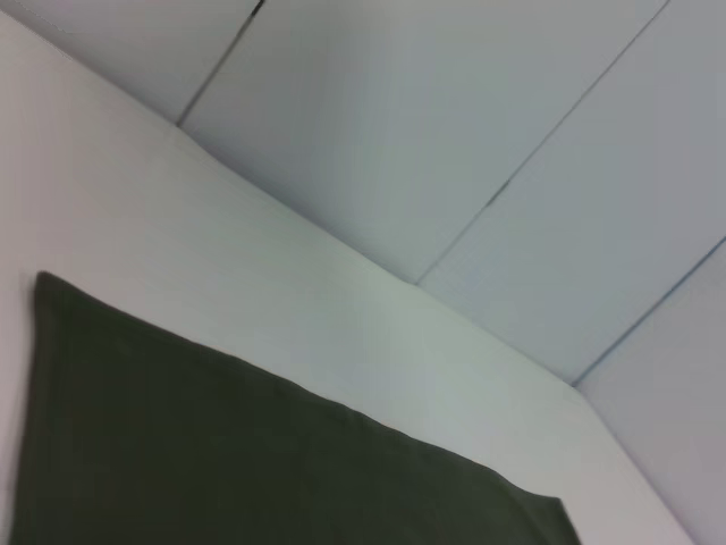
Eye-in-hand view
distance from the panelled grey wall near (475,148) to the point at (616,516) is roughly 448 millimetres
When the point at (25,142) and the panelled grey wall near (475,148) are compared by distance to the camera, the closer is the point at (25,142).
Between the point at (100,259) and the point at (221,204), the one that comes first in depth is the point at (100,259).
The point at (25,142) lies at a distance from the point at (67,194) of about 60 millimetres.
From the lens, the point at (427,479) is about 520 millimetres away.
The distance from the point at (100,259) to the point at (221,204) is 242 millimetres.
